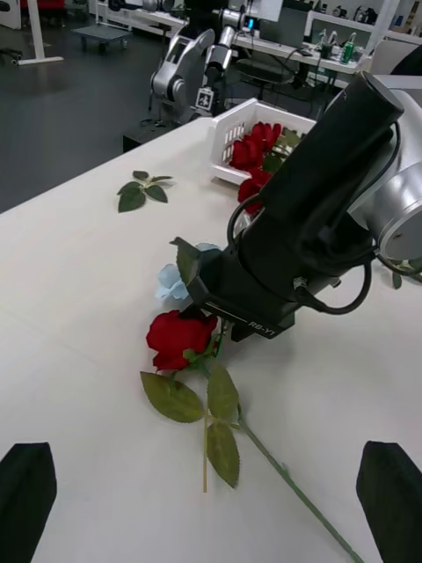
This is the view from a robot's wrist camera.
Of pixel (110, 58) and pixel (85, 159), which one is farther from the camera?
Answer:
pixel (110, 58)
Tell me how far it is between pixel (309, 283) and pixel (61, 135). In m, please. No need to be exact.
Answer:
2.9
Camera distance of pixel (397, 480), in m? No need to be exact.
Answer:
0.1
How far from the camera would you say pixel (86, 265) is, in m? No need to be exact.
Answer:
0.5
